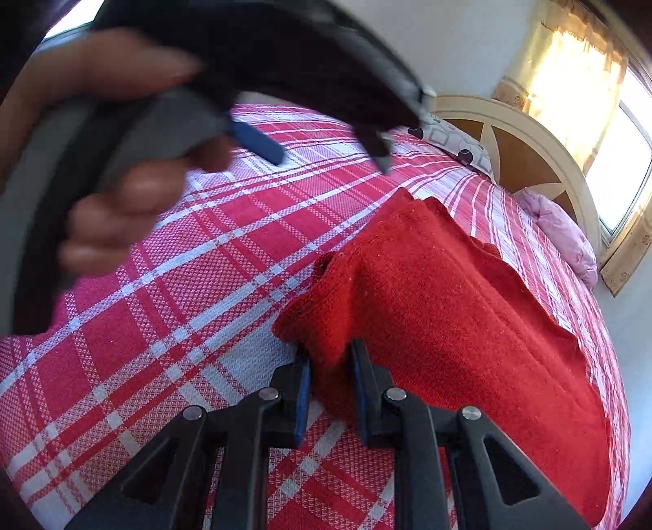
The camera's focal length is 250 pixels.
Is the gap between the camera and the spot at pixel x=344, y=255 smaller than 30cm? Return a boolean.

true

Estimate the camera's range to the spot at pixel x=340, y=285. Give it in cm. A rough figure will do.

Maybe 12cm.

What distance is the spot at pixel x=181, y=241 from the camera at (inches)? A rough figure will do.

Its depth is about 6in.

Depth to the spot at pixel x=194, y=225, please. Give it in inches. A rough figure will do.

It's roughly 6in from the lens.

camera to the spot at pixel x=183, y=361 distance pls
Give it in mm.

95mm, roughly.

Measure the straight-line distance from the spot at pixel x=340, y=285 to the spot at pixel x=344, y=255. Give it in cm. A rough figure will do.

They're about 2cm apart.

